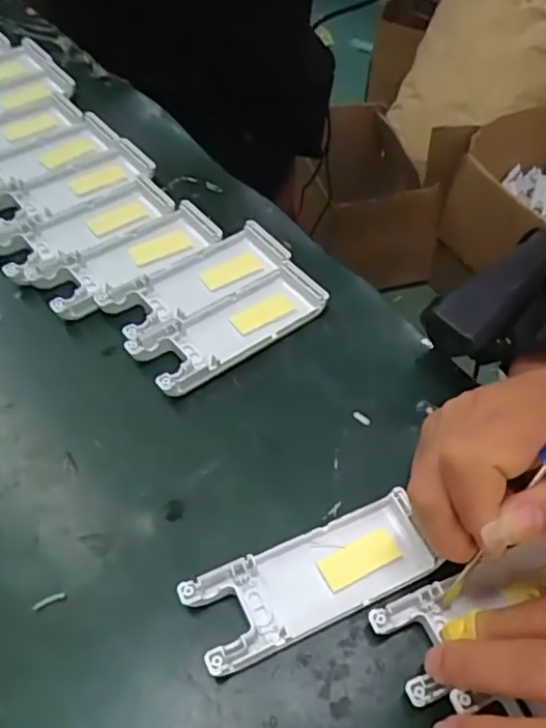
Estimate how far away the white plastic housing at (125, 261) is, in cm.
34.7
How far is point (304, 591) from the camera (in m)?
0.246
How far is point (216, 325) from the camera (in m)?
0.318
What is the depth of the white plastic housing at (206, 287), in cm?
33.9
